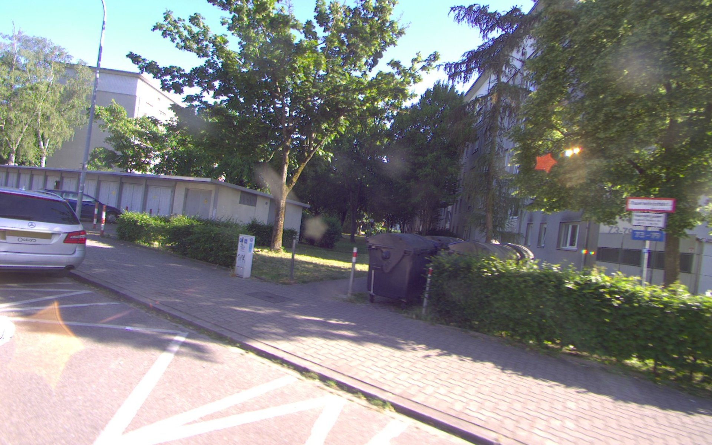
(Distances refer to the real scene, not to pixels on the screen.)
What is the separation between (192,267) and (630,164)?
32.9ft

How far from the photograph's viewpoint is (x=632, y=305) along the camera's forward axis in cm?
488

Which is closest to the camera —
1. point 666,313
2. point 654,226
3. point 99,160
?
point 666,313

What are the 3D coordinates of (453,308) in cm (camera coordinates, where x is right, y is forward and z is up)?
(163, 625, -125)

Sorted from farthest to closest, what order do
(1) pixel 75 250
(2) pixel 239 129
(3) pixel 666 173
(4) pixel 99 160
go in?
(4) pixel 99 160, (2) pixel 239 129, (3) pixel 666 173, (1) pixel 75 250

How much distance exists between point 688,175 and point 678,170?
2.77 ft

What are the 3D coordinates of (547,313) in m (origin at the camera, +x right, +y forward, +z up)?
(2.78, 5.34, -1.13)

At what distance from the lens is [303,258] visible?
528 inches

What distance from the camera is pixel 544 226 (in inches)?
787

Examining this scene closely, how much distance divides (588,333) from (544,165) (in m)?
6.27

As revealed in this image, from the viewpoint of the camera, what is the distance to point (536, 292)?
219 inches

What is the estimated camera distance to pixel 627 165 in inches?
295

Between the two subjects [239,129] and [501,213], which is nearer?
[239,129]

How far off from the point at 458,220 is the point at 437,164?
670 centimetres

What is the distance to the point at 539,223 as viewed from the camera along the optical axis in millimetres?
20245

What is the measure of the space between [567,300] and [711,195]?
14.2 ft

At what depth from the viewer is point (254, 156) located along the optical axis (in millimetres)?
12739

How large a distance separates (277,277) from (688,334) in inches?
297

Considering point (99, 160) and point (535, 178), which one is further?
point (99, 160)

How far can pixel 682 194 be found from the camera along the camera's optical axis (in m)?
7.02

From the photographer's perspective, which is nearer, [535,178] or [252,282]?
[252,282]

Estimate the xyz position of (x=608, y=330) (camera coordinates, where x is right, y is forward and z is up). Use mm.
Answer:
(3467, 5055, -1304)

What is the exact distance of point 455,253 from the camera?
659 cm
